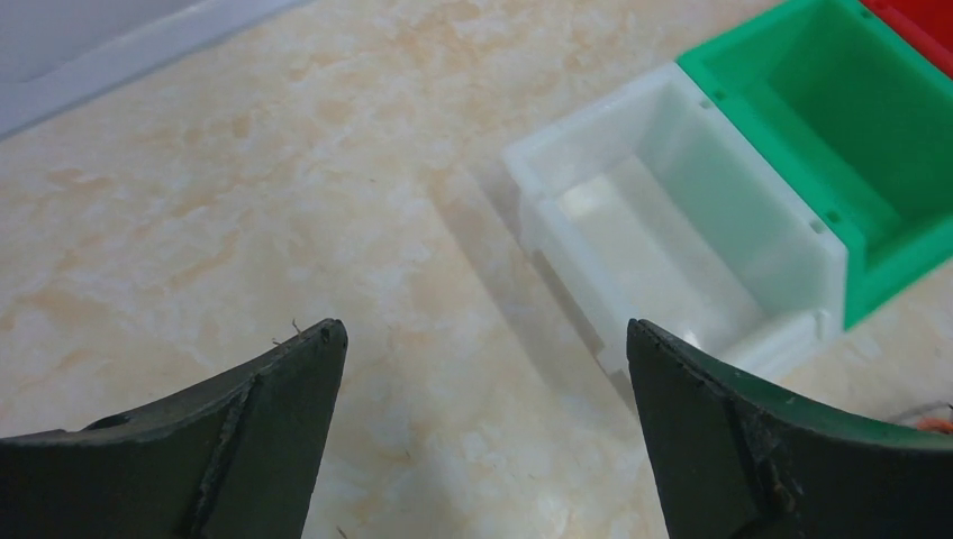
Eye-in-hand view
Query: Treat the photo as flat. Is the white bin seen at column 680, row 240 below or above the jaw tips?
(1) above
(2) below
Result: 1
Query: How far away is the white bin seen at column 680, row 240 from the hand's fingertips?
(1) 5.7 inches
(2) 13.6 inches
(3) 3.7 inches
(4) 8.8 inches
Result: 4
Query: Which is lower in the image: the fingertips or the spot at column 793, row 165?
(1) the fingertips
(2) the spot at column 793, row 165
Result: 1
